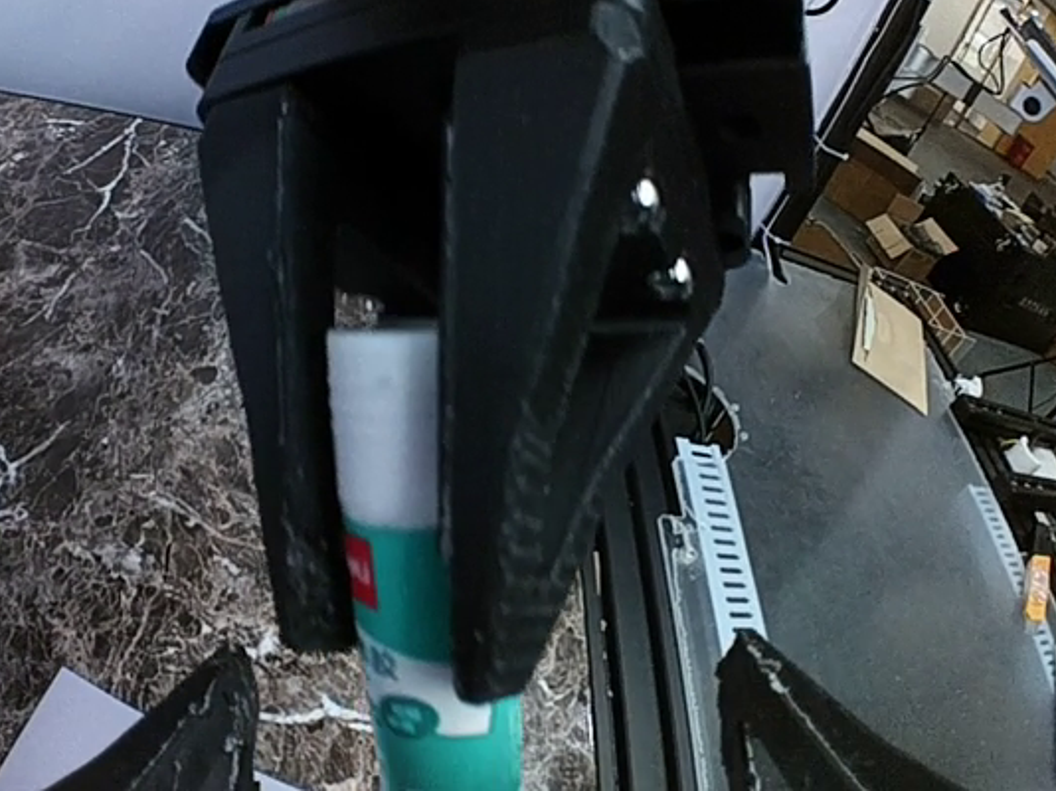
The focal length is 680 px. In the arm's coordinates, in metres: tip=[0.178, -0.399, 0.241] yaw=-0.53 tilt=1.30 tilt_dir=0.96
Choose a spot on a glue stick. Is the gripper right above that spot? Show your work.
Glue stick: at (441, 742)
Spot straight below the gripper: (492, 679)
Gap right in the picture ≈ -0.009 m
Gap up in the picture ≈ -0.012 m
Picture right, in the arm's axes = (cos(yaw), sin(yaw)) = (cos(-0.53), sin(-0.53)) = (0.863, -0.506)
Picture up, in the arm's axes = (-sin(yaw), cos(yaw)) = (0.506, 0.863)
Move = gap right × picture right + gap up × picture up = -0.009 × (0.863, -0.506) + (-0.012) × (0.506, 0.863) = (-0.014, -0.006) m
Target = tip + move = (0.178, -0.399) + (-0.014, -0.006) = (0.164, -0.405) m
Length of the move = √((-0.014)² + (-0.006)²) = 0.015 m
Lined up (within 0.02 m)? 0.015 < 0.02, so yes
